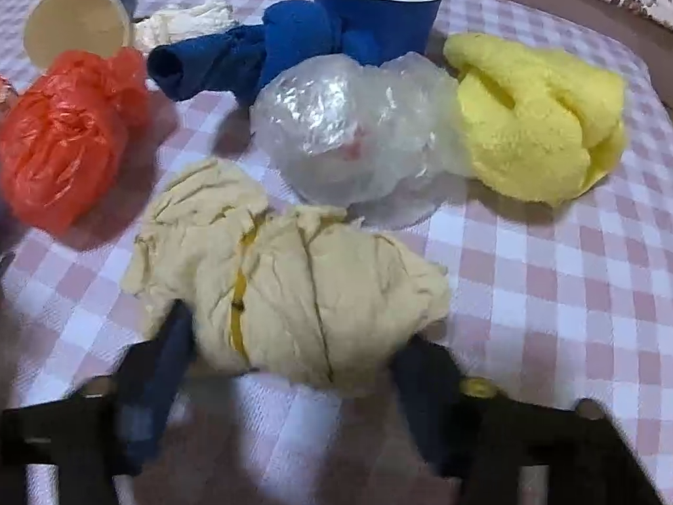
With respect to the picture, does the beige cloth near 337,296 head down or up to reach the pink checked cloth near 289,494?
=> down
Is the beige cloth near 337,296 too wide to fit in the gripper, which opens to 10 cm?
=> no
